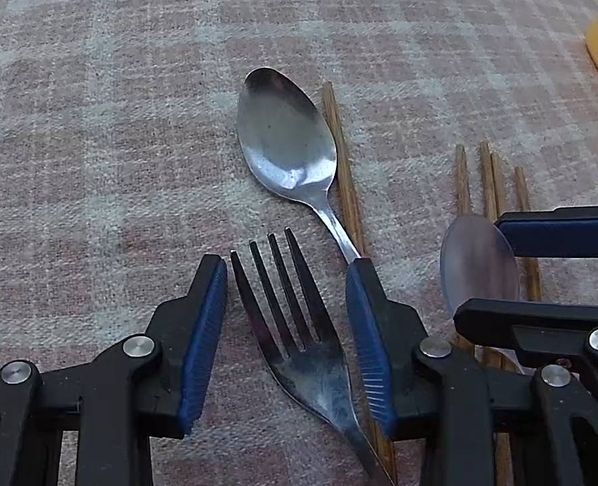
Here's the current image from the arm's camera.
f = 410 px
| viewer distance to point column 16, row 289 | 11 cm |
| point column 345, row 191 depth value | 15 cm |
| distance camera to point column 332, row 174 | 14 cm |
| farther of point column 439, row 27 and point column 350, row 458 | point column 439, row 27 |
